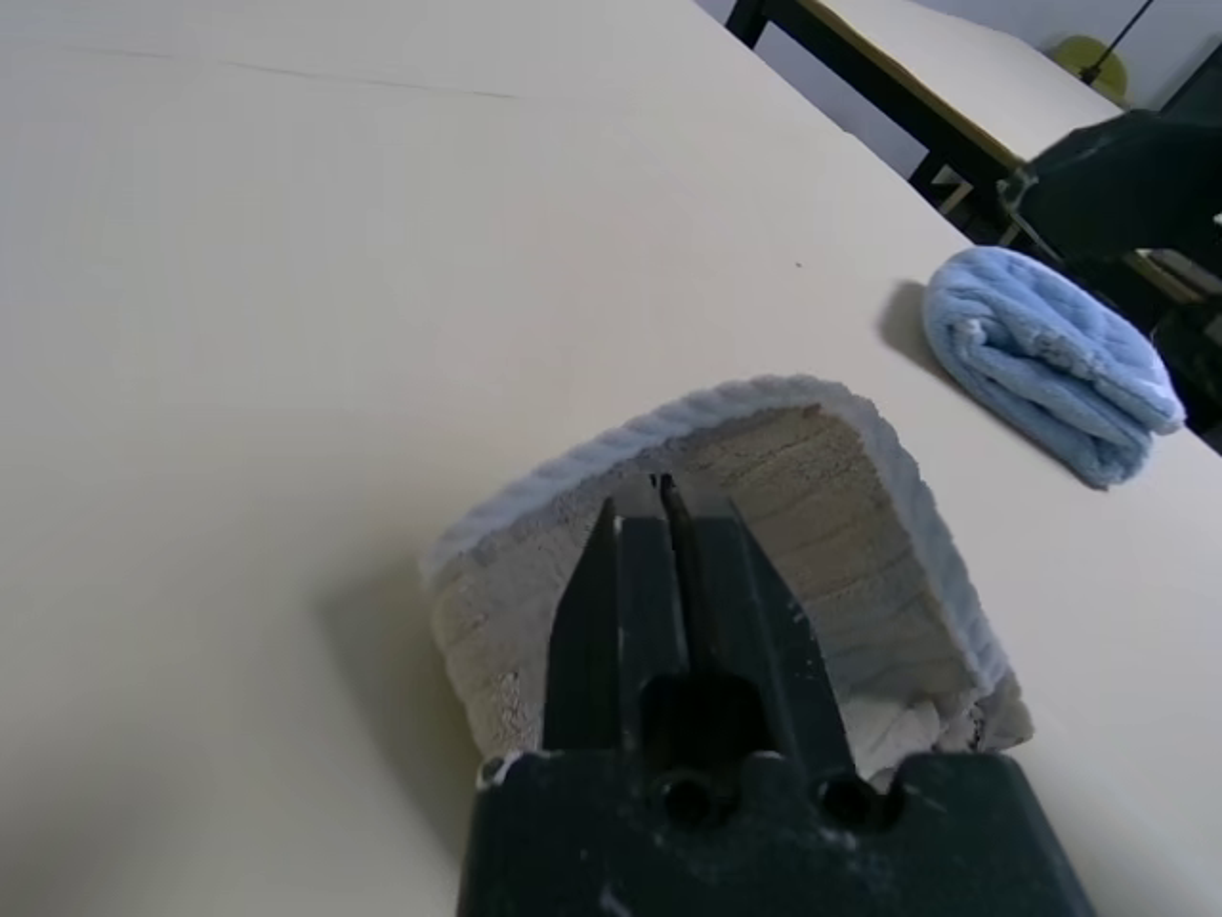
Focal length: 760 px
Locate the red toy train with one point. No red toy train in view, so I can't say.
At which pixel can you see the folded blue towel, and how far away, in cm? (1053, 360), 43.2 centimetres
